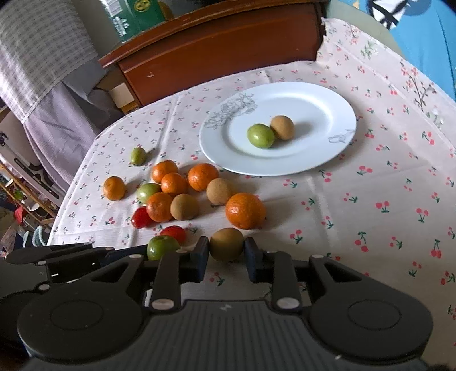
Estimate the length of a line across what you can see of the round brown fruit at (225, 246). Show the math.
Real size ~ 2.4 cm
Opposite edges: (223, 262), (229, 227)
Size in the image = sqrt((229 - 223)**2 + (262 - 227)**2) = 36 px
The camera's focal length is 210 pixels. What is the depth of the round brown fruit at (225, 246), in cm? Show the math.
Depth = focal length * real size / size in the image = 210 * 2.4 / 36 = 14.0 cm
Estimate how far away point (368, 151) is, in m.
0.195
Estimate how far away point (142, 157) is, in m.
0.309
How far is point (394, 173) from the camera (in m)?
0.165
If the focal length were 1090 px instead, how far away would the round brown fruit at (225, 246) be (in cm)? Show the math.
Depth = focal length * real size / size in the image = 1090 * 2.4 / 36 = 72.7 cm
